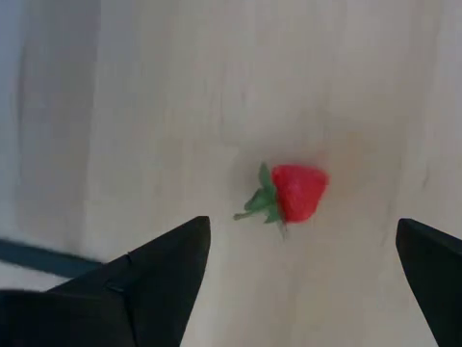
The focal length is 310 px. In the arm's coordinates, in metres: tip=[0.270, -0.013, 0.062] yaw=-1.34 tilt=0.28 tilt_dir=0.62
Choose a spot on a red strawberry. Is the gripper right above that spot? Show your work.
Red strawberry: at (295, 194)
Where the gripper would land: (304, 203)
Error right in the image ≈ -0.005 m
Error up in the image ≈ 0.005 m
Image right, in the arm's axes = (cos(yaw), sin(yaw)) = (cos(-1.34), sin(-1.34)) = (0.229, -0.973)
Image up, in the arm's axes = (-sin(yaw), cos(yaw)) = (0.973, 0.229)
Move = error right × image right + error up × image up = -0.005 × (0.229, -0.973) + 0.005 × (0.973, 0.229) = (0.004, 0.006) m
Target = tip + move = (0.270, -0.013) + (0.004, 0.006) = (0.274, -0.007) m
Distance to move = √(0.004² + 0.006²) = 0.007 m
Lined up (within 0.02 m)? 0.007 < 0.02, so yes
